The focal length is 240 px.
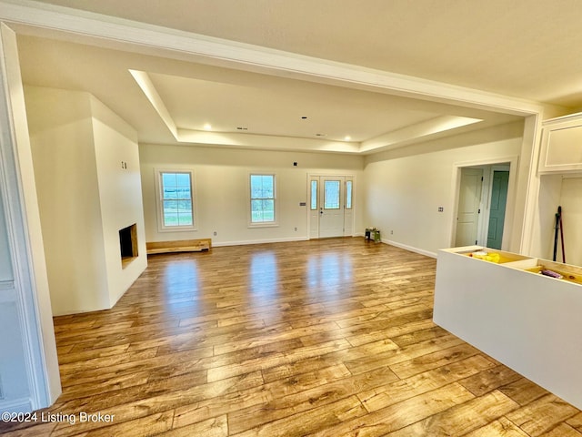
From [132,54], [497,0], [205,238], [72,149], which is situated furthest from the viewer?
[205,238]

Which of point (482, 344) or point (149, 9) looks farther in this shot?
point (482, 344)

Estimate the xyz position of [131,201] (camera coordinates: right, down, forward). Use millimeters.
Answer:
(-2716, -286, 4004)

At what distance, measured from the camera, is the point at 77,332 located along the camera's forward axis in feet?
8.32

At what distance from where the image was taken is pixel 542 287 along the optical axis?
6.07 ft

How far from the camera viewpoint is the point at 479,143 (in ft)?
14.6

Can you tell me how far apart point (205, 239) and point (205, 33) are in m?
5.12

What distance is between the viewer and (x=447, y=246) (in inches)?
201

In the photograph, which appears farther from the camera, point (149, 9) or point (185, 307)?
point (185, 307)

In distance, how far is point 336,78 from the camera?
2291 mm

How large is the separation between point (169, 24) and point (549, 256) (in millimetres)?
5629

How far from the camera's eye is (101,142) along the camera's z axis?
9.81ft

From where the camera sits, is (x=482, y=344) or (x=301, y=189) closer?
(x=482, y=344)

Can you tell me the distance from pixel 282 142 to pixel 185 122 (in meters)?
2.36

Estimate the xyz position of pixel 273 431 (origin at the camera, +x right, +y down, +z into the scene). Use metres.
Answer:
(-0.11, 1.36, 1.50)

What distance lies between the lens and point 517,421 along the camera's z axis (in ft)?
5.14

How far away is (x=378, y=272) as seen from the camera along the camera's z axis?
4.38 metres

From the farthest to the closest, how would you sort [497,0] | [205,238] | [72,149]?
[205,238] > [72,149] > [497,0]

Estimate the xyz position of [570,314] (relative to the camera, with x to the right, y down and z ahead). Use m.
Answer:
(2.03, 0.70, 1.71)

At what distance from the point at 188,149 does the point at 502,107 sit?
241 inches

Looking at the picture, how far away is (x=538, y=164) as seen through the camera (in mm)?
3355

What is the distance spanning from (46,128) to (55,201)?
0.81m

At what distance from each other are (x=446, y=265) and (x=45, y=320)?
361 cm
